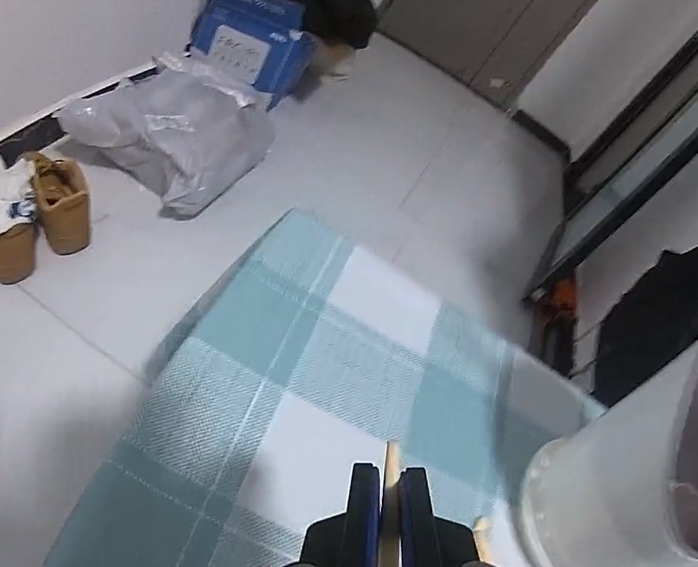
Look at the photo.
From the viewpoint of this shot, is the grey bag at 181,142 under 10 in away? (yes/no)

No.

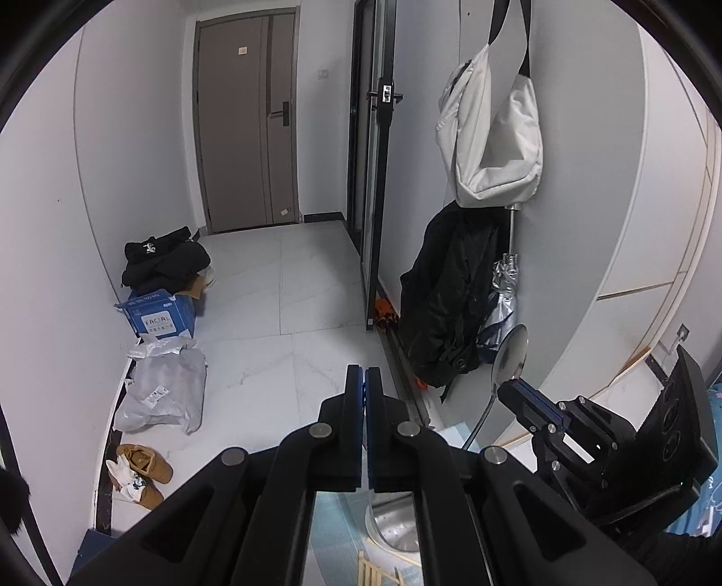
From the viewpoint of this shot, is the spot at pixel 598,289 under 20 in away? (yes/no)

Yes.

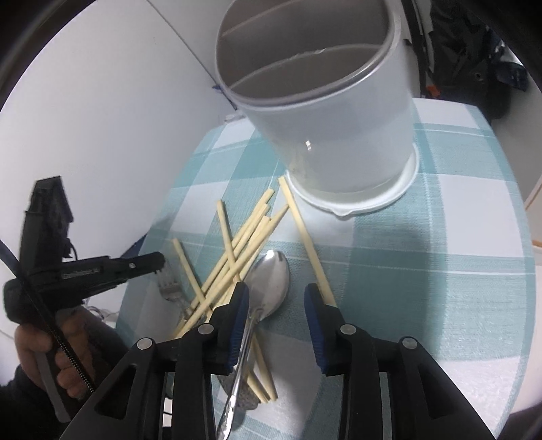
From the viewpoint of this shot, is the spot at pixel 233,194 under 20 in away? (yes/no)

Yes.

